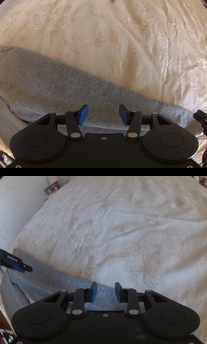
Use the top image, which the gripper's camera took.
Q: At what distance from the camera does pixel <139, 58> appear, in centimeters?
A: I'd say 22.1 cm.
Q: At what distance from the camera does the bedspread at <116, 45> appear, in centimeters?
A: I'd say 22.2 cm.
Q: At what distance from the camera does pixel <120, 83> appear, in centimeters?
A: I'd say 21.3 cm.
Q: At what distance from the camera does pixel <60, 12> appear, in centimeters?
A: I'd say 22.6 cm.
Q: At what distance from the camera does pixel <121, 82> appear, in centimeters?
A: I'd say 21.3 cm.
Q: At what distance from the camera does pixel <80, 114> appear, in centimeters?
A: I'd say 10.5 cm.
